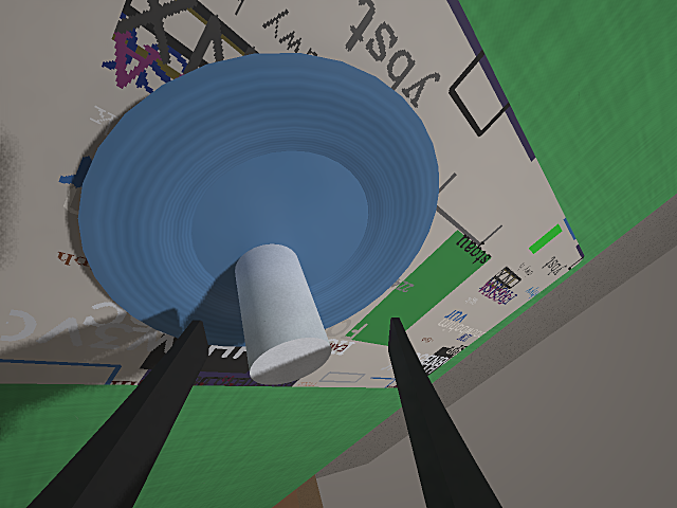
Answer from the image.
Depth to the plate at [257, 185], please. 0.112 m
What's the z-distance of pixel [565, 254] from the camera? 0.265 m
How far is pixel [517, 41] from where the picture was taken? 0.117 m
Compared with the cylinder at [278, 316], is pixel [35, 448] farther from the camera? yep
